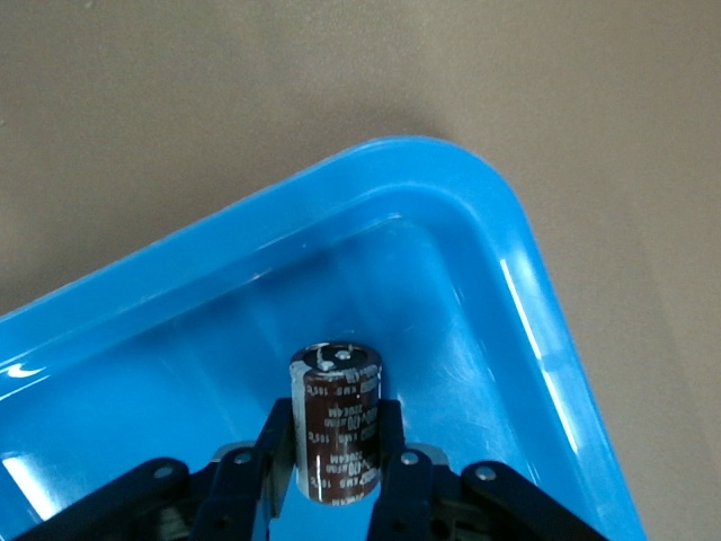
width of the dark brown capacitor in scene: 0.03 m.
sensor-to-dark brown capacitor distance: 0.13 m.
the dark brown capacitor end-to-end length: 0.05 m.
